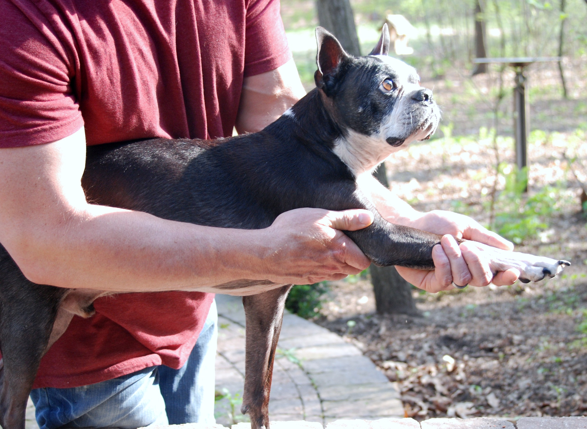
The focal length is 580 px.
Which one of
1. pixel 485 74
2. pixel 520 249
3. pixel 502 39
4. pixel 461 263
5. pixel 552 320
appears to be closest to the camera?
pixel 461 263

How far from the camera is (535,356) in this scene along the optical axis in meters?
4.59

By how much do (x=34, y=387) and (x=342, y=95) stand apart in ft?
5.98

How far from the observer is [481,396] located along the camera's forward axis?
427 cm

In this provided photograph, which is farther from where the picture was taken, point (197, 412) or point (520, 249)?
point (520, 249)

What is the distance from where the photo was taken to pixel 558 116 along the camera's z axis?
39.9ft

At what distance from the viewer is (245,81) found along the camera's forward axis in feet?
8.23

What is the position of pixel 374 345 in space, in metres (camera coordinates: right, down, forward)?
(0.75, 1.21, 5.33)

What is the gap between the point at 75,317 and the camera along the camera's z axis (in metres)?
2.50

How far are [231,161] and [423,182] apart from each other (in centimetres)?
752

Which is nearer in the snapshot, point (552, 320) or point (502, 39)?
point (552, 320)

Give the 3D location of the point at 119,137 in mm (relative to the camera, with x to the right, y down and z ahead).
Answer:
(-662, -291, 2195)

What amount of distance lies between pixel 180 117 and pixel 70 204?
677mm

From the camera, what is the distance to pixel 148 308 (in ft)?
7.96

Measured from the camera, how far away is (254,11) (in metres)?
2.38

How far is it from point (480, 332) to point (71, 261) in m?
4.13

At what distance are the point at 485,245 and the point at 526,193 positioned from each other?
6.59 meters

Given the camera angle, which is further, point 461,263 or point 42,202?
point 461,263

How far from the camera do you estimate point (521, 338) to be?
4.88 m

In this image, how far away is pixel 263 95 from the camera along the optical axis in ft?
8.36

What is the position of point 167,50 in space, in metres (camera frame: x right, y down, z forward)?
(-0.47, -0.61, 2.15)

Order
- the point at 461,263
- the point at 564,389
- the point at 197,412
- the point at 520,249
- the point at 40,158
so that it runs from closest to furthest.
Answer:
the point at 40,158
the point at 461,263
the point at 197,412
the point at 564,389
the point at 520,249

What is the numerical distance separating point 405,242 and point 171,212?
0.93 metres
